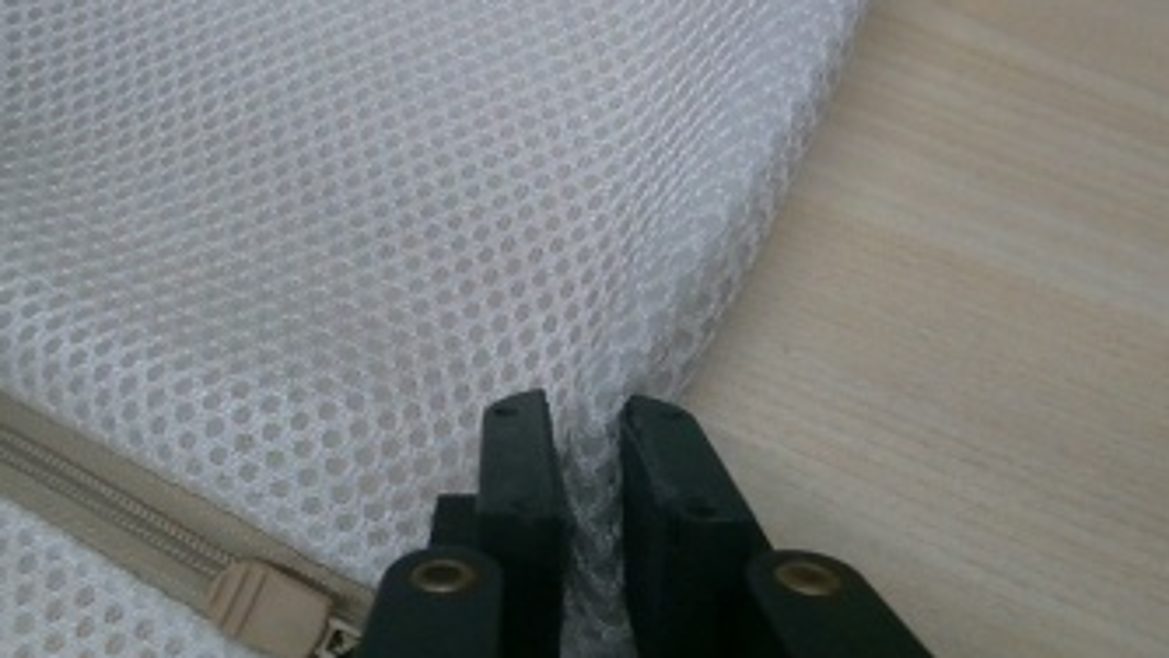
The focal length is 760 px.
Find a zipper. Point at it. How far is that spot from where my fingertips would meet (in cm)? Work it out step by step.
Where the fingertips would meet: pixel (576, 453), depth ≈ 11.2 cm
Zipper: pixel (267, 593), depth ≈ 9.3 cm
Ahead = object depth - fingertip depth = 9.3 - 11.2 = -1.9 cm
Right of the fingertips ≈ -3.9 cm
Down from the fingertips ≈ 1.6 cm
Total distance = √(ahead² + right² + down²) = √((-1.9)² + (-3.9)² + 1.6²) = 4.6 cm
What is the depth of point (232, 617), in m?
0.092
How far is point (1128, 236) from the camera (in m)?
0.124
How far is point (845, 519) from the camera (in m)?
0.112
